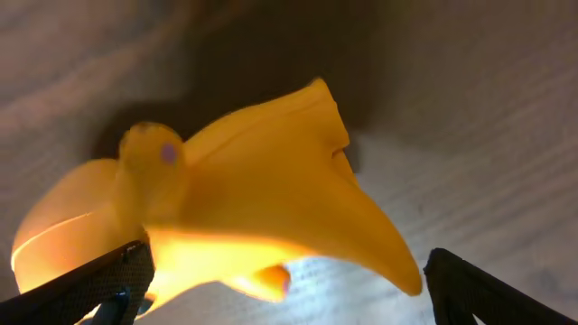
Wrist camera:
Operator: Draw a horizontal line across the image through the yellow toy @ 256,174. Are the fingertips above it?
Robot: No.
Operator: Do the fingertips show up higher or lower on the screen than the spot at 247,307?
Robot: In the photo, the fingertips appear higher than the spot at 247,307.
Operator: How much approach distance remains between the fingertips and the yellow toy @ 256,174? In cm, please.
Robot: Estimated 2.8 centimeters.
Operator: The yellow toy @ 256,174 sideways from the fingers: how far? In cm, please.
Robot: About 1.2 centimeters left, I think.
